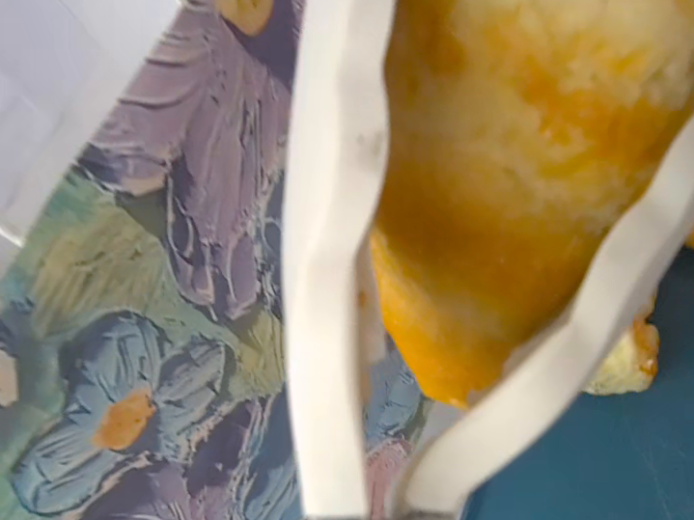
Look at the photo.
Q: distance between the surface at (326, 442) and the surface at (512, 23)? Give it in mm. 62 mm.
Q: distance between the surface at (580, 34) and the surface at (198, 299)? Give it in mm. 141 mm.
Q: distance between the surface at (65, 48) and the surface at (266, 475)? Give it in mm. 173 mm.
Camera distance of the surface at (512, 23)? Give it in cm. 9.6 cm.
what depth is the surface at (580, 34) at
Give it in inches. 3.7 in.
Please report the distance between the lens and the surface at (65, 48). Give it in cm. 27.0 cm.
